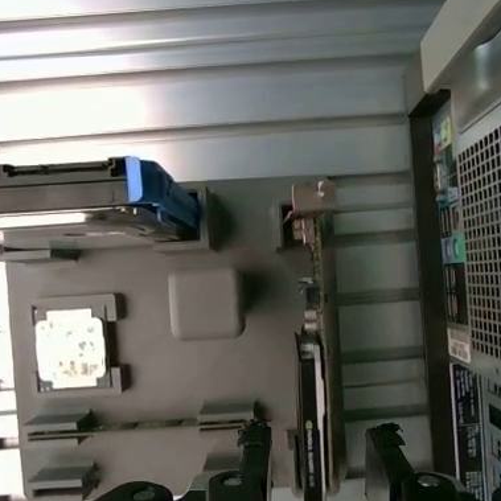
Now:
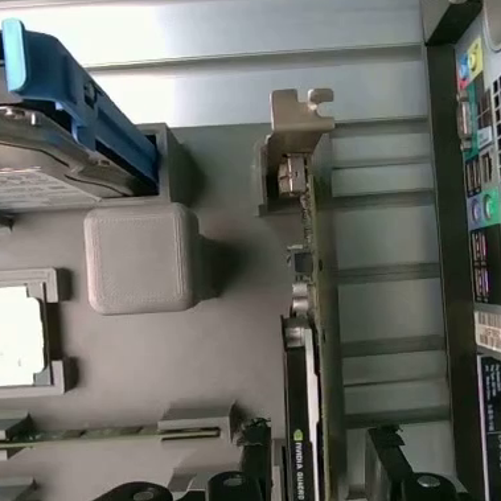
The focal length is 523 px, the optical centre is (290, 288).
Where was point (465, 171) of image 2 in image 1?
[440, 217]
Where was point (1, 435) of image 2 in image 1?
[73, 426]
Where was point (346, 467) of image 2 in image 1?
[346, 452]
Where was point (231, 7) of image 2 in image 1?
[253, 82]
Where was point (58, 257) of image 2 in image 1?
[116, 284]
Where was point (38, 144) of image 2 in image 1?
[132, 223]
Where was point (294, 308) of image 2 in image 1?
[305, 328]
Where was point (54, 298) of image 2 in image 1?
[113, 317]
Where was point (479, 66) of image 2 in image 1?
[448, 139]
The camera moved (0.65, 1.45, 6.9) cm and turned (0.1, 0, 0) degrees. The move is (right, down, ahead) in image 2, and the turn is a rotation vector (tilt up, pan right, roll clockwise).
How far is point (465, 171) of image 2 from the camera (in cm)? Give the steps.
Same point in image 1: (440, 217)
Lens distortion: small
Corrected for the turn = (440, 217) rotated by (-0.1, 0, 0) degrees = (440, 218)
Disparity in y = 218 - 171 = 47 px
Pixels from centre = 218 - 288 = -70 px
Depth = (focal length × move down - pixels from centre × move ahead) / disparity = (523 × 1.45 - (-70) × 6.9) / 47 = (758.35 - (-483)) / 47 = 1241.35 / 47 = 26.4 cm
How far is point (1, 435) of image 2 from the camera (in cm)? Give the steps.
Same point in image 1: (73, 426)
Lens distortion: small
Corrected for the turn = (73, 426) rotated by (-0.1, 0, 0) degrees = (73, 427)
Disparity in x = 73 - 1 = 72 px
Pixels from centre = 73 - 290 = -217 px
Depth = (focal length × move right - pixels from centre × move ahead) / disparity = (523 × 0.65 - (-217) × 6.9) / 72 = (339.95 - (-1497.3)) / 72 = 1837.25 / 72 = 25.5 cm
